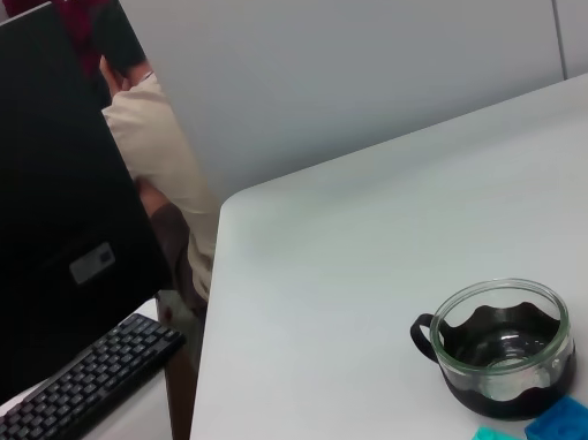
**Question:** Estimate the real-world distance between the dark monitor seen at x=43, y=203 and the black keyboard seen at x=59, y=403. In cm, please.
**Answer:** 26.4 centimeters.

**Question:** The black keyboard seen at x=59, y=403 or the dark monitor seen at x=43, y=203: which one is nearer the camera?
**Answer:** The dark monitor.

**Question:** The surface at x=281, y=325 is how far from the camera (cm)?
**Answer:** 52.6 centimeters.

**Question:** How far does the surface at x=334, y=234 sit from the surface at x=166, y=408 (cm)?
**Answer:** 33.7 centimeters.

